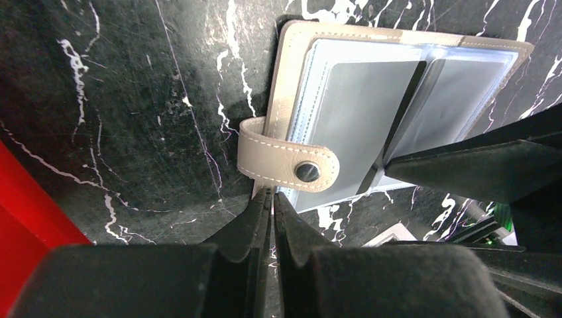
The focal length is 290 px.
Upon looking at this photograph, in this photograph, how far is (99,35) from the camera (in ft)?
0.273

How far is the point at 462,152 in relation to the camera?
0.145 meters

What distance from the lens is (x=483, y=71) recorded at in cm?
15.6

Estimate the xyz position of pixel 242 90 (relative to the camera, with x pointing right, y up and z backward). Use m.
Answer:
(-0.013, 0.028, -0.114)

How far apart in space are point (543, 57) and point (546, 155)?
0.348 ft

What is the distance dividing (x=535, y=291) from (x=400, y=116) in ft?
0.308

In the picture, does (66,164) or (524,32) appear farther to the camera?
(524,32)

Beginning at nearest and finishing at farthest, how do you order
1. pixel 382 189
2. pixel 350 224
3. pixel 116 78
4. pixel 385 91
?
pixel 116 78 < pixel 385 91 < pixel 382 189 < pixel 350 224

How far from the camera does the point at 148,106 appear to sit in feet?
0.336

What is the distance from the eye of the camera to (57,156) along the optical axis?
0.100 metres

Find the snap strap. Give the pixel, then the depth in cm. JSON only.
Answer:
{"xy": [285, 162], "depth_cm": 11.3}

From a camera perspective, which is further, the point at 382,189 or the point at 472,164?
the point at 382,189

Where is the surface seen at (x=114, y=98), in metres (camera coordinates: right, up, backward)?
(-0.054, 0.021, -0.096)

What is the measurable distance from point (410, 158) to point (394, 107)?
0.036 m

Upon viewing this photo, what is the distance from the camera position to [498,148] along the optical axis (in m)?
0.138

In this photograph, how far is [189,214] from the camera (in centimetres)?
14.5

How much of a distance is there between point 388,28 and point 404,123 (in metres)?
0.050

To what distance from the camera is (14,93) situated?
0.083 meters
